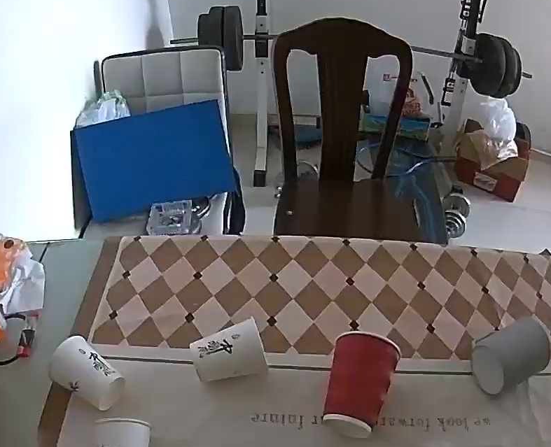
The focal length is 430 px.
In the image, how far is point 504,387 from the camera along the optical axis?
0.484m

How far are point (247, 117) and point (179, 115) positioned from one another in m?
1.301

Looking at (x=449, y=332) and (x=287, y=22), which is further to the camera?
(x=287, y=22)

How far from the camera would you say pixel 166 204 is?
1239 mm

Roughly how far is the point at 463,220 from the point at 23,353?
1761mm

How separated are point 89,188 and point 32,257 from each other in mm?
490

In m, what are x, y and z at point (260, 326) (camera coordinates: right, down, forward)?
(-0.021, 0.146, 0.601)

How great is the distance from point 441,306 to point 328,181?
2.790 feet

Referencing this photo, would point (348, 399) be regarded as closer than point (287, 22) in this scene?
Yes

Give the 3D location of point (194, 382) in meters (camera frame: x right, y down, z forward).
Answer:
(-0.105, 0.207, 0.528)

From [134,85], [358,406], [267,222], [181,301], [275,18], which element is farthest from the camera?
[275,18]

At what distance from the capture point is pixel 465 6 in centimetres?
176.0

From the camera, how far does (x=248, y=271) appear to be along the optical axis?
26.78 inches

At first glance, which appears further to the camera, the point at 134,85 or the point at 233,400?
the point at 134,85

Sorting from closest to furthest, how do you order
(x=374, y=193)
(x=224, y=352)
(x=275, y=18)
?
(x=224, y=352)
(x=374, y=193)
(x=275, y=18)

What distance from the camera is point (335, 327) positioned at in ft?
1.974

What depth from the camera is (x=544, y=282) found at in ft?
2.259

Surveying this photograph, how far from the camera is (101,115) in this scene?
1191 millimetres

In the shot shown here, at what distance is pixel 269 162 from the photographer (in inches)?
88.04

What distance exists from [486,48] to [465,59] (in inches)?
5.18

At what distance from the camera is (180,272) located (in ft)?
2.219

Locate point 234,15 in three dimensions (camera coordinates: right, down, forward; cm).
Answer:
(-15.3, -95.0, 177.4)

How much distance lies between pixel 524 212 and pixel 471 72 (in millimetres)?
780
